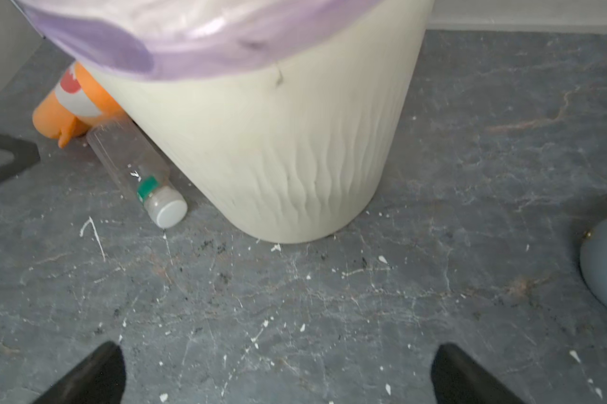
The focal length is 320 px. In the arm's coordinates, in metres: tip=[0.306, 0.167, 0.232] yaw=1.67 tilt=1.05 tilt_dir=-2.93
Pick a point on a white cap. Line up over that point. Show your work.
White cap: at (165, 203)
Going straight down, the gripper lands at: (321, 379)
Gap right in the picture ≈ -0.156 m
Gap up in the picture ≈ 0.156 m
Picture right, in the arm's axes = (cos(yaw), sin(yaw)) = (cos(1.67), sin(1.67)) = (-0.099, 0.995)
Picture up, in the arm's axes = (-sin(yaw), cos(yaw)) = (-0.995, -0.099)
Move = gap right × picture right + gap up × picture up = -0.156 × (-0.099, 0.995) + 0.156 × (-0.995, -0.099) = (-0.140, -0.171) m
Target = tip + move = (0.306, 0.167) + (-0.140, -0.171) = (0.166, -0.004) m
Distance to move = √((-0.140)² + (-0.171)²) = 0.221 m
Already lined up (within 0.02 m)? 0.221 ≥ 0.02, so no
